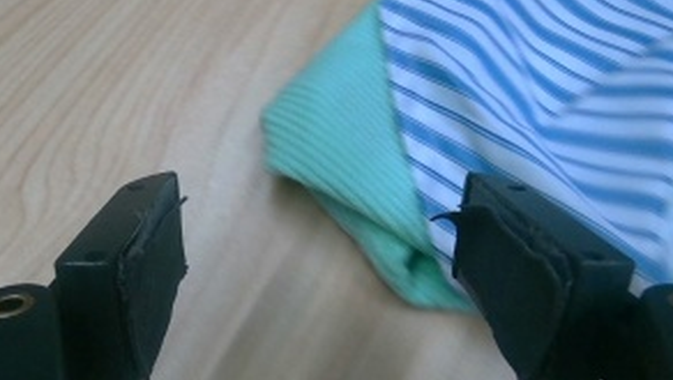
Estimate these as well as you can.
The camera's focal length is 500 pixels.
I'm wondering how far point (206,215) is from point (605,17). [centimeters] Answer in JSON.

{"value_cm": 13.0}

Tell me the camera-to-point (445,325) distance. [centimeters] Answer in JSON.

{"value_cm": 12.8}

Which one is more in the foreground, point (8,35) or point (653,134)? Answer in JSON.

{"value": "point (653,134)"}

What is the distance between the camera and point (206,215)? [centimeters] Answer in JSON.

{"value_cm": 13.9}

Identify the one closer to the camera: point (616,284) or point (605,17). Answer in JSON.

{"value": "point (616,284)"}

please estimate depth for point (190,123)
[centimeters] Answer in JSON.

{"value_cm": 15.4}

